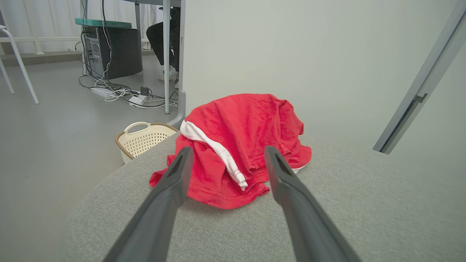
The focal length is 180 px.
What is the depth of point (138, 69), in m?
2.00
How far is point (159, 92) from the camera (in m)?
1.67
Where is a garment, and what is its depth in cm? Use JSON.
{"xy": [240, 119], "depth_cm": 28.5}
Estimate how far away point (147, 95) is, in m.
1.53
